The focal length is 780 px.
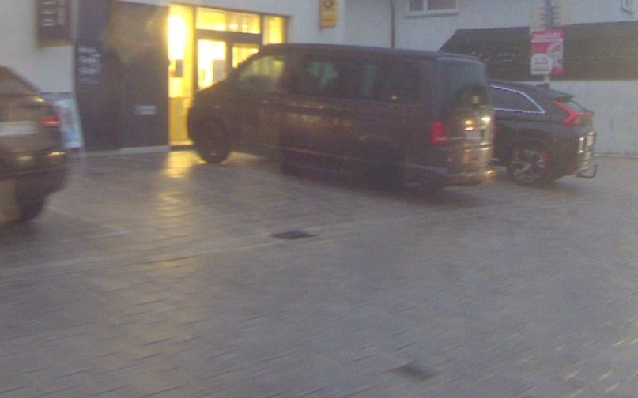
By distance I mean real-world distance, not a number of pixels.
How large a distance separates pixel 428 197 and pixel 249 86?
3107mm

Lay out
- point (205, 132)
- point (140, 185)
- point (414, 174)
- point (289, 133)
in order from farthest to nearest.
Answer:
point (205, 132) > point (289, 133) > point (414, 174) > point (140, 185)

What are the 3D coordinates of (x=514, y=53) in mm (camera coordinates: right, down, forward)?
(5843, -4335, 25413)

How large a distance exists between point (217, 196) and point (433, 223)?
2432 mm

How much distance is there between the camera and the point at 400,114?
1065 centimetres

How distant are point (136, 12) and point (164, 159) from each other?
3.00 meters

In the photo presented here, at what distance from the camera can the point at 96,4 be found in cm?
1291

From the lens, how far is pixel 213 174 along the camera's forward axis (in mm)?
10828

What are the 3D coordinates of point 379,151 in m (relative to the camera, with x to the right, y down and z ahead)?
(0.78, -0.63, 10.89)

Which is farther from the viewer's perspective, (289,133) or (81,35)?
(81,35)

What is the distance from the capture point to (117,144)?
1339cm

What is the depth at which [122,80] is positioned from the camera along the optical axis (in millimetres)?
13362

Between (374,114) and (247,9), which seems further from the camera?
(247,9)

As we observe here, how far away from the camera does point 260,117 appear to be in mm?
11882

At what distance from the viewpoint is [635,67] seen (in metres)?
23.3

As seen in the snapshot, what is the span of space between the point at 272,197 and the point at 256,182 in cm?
114

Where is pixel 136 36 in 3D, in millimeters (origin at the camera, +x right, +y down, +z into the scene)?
(-3219, -2764, 13562)

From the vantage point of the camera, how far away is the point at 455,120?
1068 cm

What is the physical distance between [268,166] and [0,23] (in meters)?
4.64

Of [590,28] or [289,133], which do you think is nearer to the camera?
[289,133]

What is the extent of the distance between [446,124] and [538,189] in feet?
10.9

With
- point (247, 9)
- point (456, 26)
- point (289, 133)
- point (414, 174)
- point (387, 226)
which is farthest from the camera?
point (456, 26)

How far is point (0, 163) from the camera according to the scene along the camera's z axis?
585 centimetres
